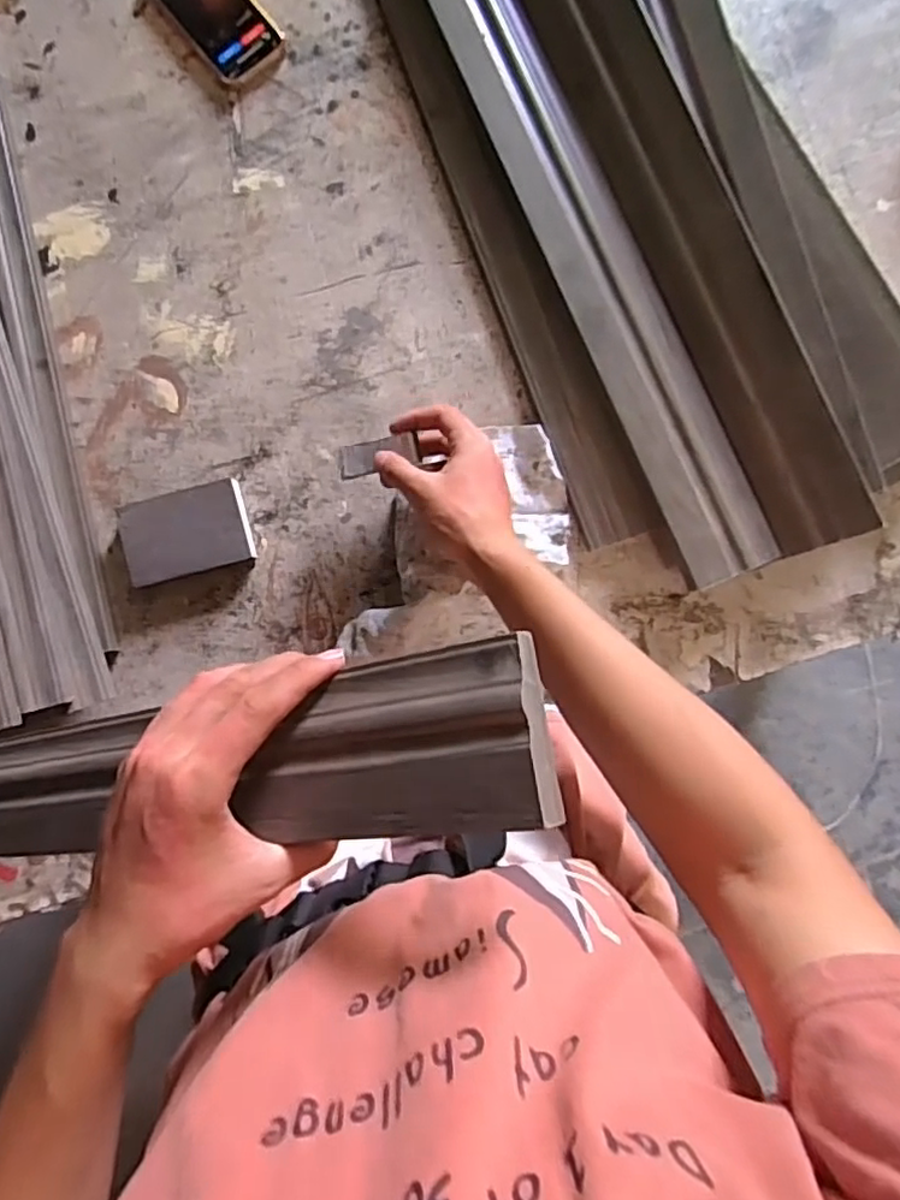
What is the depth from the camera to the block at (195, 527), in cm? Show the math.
Opposite edges: (121, 549), (248, 518)
Actual size across the line of sight ≈ 10.9 cm
Size in pixels = √((248 − 121)² + (549 − 518)²) = 131 px
Focal length ≈ 720 px
Distance from the camera = focal length × actual size / size in pixels = 720 × 10.9 / 131 = 59.9 cm
